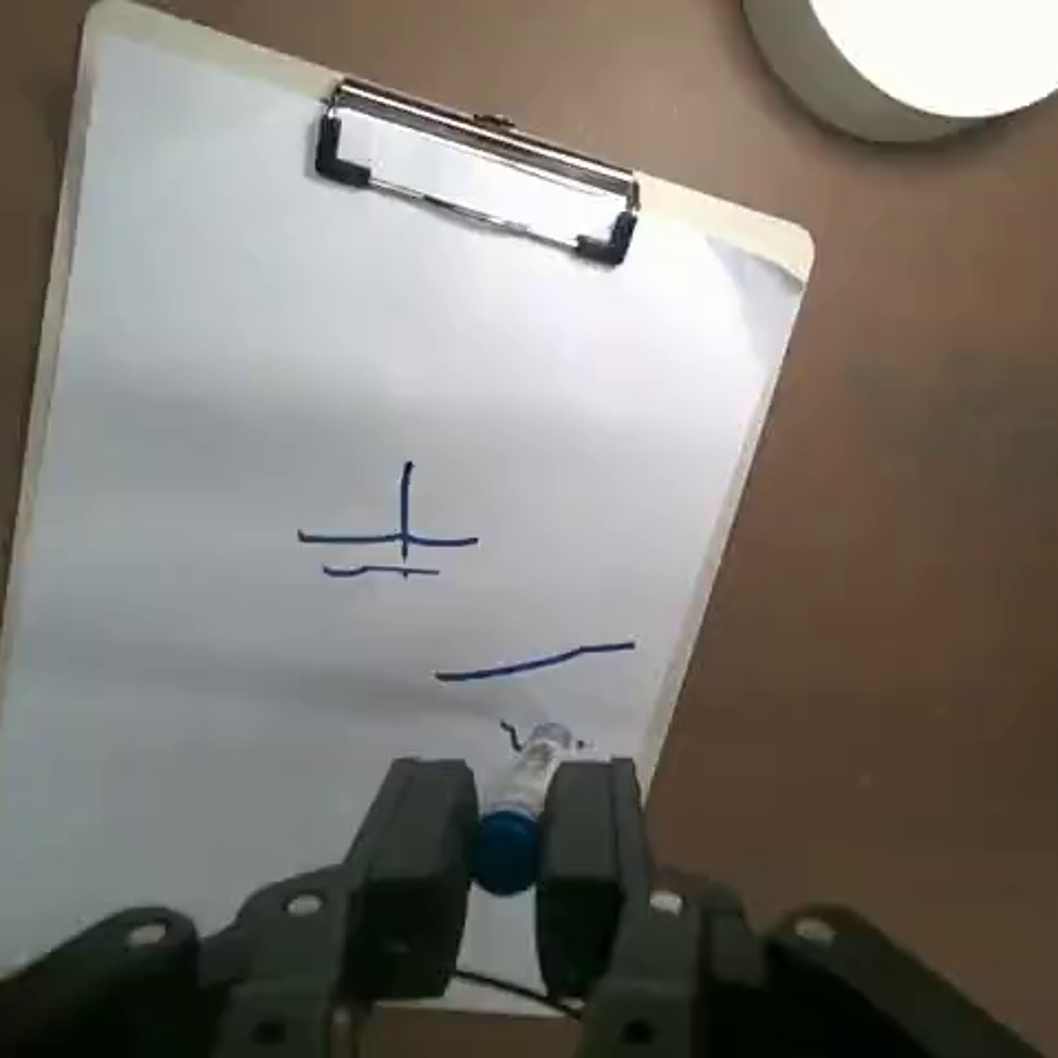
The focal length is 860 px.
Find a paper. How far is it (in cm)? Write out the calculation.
Position in the image: (254, 353)
Opposite edges: (22, 484), (712, 579)
Apparent size = √((712 - 22)² + (579 - 484)²) = 697 px
Actual size ≈ 22.1 cm
Depth = focal length × actual size / apparent size = 860 × 22.1 / 697 = 27.3 cm
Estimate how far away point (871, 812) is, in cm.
34.4
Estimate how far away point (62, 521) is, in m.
0.257
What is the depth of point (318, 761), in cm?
29.2
